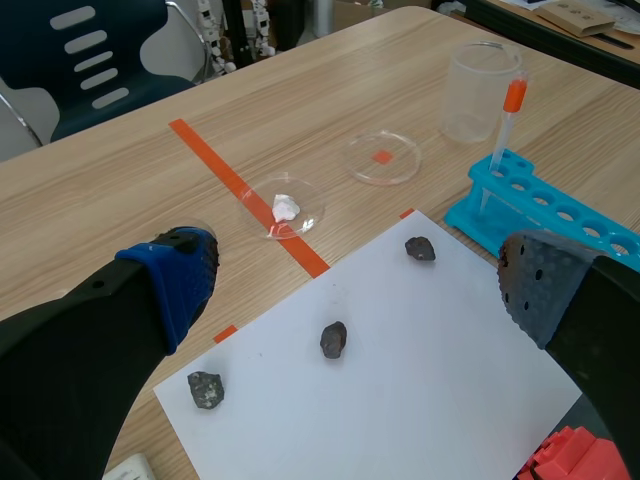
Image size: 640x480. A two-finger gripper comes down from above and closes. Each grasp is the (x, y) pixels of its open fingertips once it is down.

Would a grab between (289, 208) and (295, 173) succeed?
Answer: No

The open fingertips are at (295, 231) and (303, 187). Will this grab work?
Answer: No

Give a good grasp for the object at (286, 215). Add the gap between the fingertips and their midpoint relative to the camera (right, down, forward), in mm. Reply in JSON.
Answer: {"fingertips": [[284, 231], [286, 192]], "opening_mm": 56, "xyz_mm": [-40, -38, 411]}

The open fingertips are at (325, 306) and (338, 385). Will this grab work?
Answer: Yes

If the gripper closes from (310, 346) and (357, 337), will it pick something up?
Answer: Yes

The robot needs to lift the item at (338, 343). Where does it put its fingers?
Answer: [[307, 343], [359, 342]]

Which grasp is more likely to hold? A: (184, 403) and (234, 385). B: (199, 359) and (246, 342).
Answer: A

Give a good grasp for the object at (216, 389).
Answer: [[183, 413], [235, 371]]

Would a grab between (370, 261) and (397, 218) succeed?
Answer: No

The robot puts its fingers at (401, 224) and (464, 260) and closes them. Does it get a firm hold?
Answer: No

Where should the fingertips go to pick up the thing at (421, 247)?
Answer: [[412, 227], [422, 282]]

